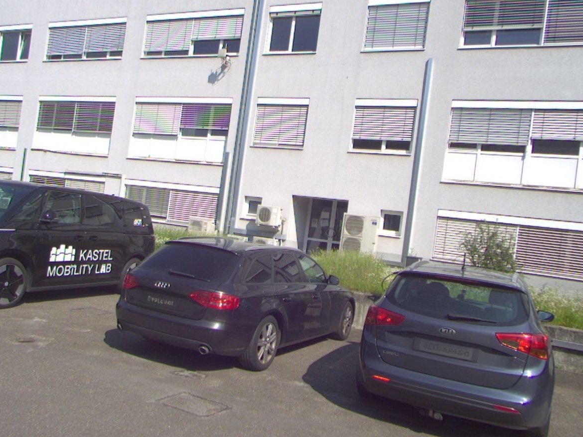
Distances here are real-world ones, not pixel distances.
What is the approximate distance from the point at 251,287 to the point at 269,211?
34.9 feet

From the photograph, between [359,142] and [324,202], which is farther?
[324,202]

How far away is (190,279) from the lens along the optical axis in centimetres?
528

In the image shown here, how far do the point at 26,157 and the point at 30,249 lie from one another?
51.0 ft

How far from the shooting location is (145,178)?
18.4 metres

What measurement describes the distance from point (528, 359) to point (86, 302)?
23.0 feet

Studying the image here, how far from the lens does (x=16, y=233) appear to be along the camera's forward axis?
7022 millimetres

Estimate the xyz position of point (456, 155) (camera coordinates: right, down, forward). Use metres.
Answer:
(4.77, -1.74, 14.54)

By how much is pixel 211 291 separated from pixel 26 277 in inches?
153

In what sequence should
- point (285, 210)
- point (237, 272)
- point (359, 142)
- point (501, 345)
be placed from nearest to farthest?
1. point (501, 345)
2. point (237, 272)
3. point (285, 210)
4. point (359, 142)

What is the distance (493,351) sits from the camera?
4.10 metres

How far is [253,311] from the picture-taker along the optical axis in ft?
17.5

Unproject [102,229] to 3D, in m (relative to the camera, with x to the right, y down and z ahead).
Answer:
(-3.42, 0.19, 8.74)

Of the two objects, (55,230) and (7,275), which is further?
(55,230)

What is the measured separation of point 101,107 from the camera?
64.5 feet

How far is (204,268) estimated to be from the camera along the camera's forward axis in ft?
17.6

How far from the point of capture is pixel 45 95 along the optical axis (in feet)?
68.0

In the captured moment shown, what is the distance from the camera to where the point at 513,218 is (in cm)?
1369

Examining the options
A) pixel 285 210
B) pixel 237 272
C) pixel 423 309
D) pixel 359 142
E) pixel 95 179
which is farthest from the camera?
pixel 95 179

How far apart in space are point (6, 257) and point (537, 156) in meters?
12.9

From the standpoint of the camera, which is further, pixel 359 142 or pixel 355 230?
pixel 359 142

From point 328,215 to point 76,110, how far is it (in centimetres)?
1127

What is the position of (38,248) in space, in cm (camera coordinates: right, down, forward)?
(-391, 44, 743)
